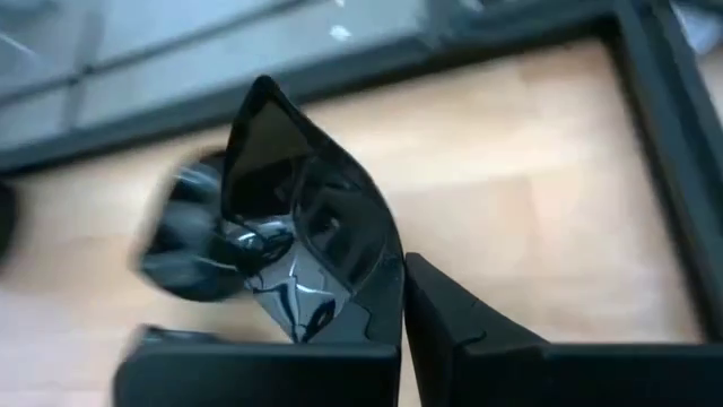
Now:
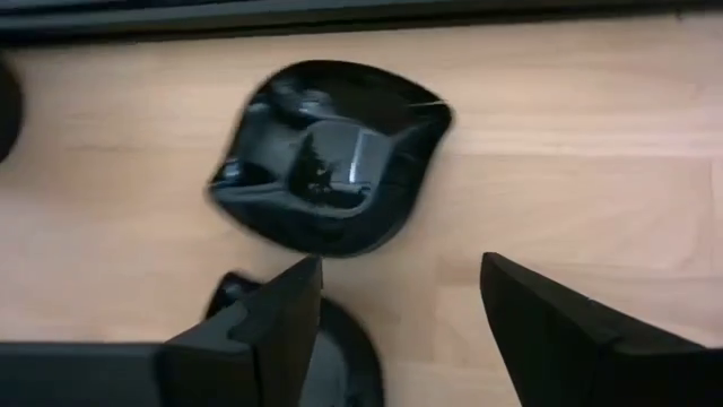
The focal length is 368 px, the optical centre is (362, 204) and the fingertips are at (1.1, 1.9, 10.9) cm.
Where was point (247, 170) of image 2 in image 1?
[158, 240]
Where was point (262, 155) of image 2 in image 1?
[175, 229]
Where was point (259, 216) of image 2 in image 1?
[175, 279]
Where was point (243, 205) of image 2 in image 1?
[160, 271]
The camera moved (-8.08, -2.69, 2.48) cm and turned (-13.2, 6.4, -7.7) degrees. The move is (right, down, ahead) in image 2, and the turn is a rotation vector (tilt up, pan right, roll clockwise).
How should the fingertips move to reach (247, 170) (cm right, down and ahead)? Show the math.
Same point in image 1: (158, 240)
Lens distortion: small
Corrected for the turn = (158, 240) rotated by (13.2, -6.4, 7.7) degrees = (100, 121)
Shift in x = 100 - 247 = -147 px
Pixels from centre = 100 - 362 = -262 px
Depth = (focal length * move right - pixels from centre * move ahead) / shift = (368 * (-8.08) - (-262) * 2.48) / (-147) = (-2973.44 - (-649.76)) / (-147) = -2323.68 / (-147) = 15.8 cm
Right of the camera = (x - centre x) * depth / focal length = (247 - 362) * 15.8 / 368 = -4.9 cm
Down from the camera = (y - centre y) * depth / focal length = (170 - 204) * 15.8 / 368 = -1.5 cm
From the fingertips = (right, down, depth) - fingertips = (-4.9, -1.5, 15.8) - (1.1, 1.9, 10.9) = (-6.0, -3.4, 4.9) cm
Between the fingers? no
